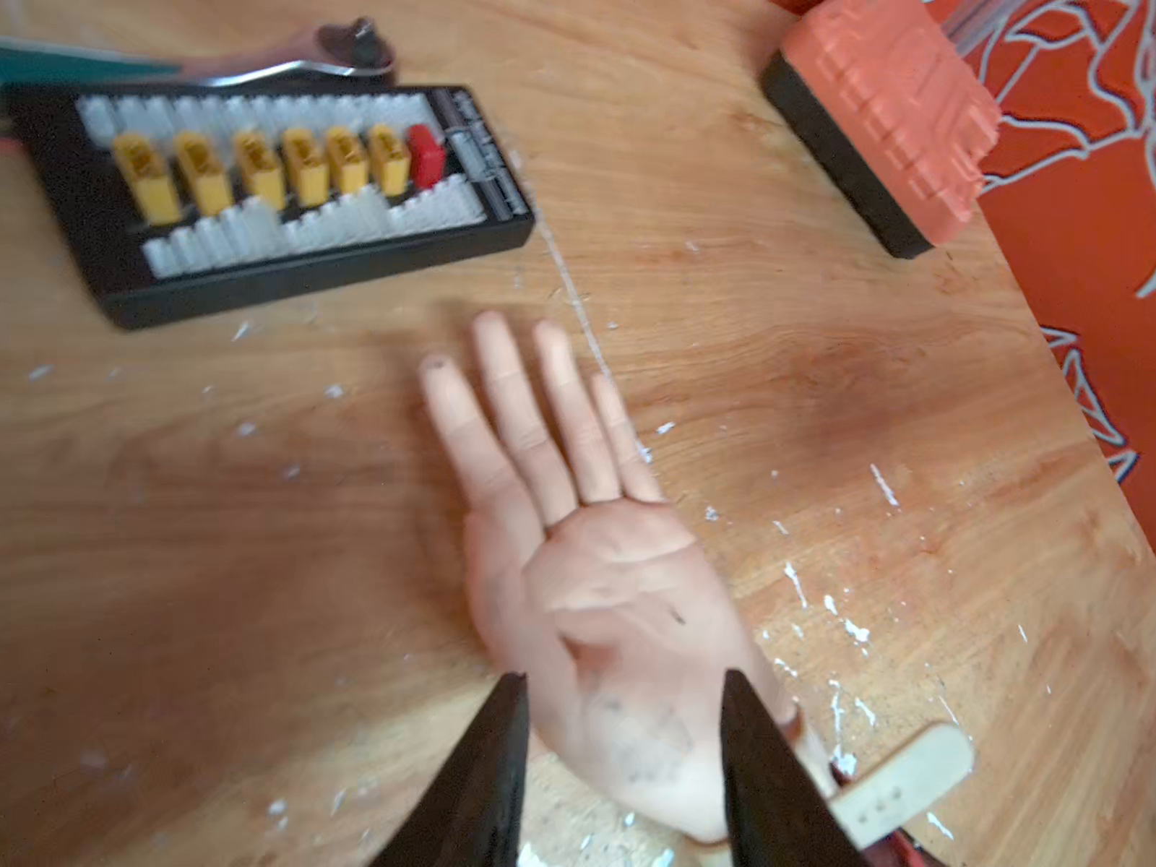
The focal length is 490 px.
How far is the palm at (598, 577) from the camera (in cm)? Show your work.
Real size ≈ 7.9 cm
Endpoints: (484, 642), (686, 528)
Size in pixels = sqrt((686 - 484)^2 + (642 - 528)^2) = 232 px
Depth = focal length * real size / size in pixels = 490 * 7.9 / 232 = 16.7 cm
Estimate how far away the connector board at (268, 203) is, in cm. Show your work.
Real size ≈ 7.3 cm
Endpoints: (267, 88), (269, 299)
Size in pixels = sqrt((269 - 267)^2 + (299 - 88)^2) = 211 px
Depth = focal length * real size / size in pixels = 490 * 7.3 / 211 = 17.0 cm
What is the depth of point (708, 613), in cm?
16.7
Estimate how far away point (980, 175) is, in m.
0.401
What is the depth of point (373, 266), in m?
0.179
